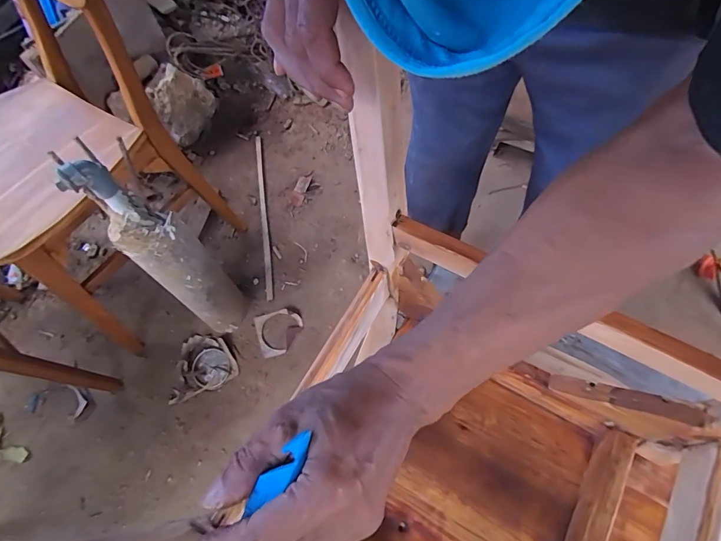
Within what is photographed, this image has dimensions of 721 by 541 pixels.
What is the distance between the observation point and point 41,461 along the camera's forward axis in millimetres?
988

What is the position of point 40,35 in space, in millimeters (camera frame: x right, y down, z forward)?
(-693, -509, 884)

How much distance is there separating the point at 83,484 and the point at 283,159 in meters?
1.056

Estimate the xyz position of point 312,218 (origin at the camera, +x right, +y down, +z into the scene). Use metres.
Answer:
(-0.149, -0.160, 1.262)

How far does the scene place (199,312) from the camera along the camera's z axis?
95.4 cm

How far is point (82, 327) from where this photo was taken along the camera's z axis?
1138mm

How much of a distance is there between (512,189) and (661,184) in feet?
3.673

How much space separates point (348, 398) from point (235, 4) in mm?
1771

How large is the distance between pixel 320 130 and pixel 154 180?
1.885 feet

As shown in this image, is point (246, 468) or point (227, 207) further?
point (227, 207)

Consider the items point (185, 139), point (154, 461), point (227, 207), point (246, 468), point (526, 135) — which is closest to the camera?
point (246, 468)

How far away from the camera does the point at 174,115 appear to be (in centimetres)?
126.5

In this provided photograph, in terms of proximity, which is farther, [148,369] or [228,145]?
[228,145]

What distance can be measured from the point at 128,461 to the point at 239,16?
58.86 inches

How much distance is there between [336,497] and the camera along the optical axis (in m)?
0.203

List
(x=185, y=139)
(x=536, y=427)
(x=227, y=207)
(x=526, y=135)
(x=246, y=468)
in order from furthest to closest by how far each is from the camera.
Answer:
1. (x=185, y=139)
2. (x=227, y=207)
3. (x=526, y=135)
4. (x=536, y=427)
5. (x=246, y=468)

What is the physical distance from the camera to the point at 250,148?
4.652 ft

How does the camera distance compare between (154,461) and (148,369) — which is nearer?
(154,461)

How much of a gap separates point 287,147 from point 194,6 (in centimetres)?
65.4

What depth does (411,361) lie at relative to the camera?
0.249m

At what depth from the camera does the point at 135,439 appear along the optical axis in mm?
1000

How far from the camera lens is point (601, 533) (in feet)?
1.347

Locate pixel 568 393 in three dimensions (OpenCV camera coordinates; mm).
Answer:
(234, 138, 460)
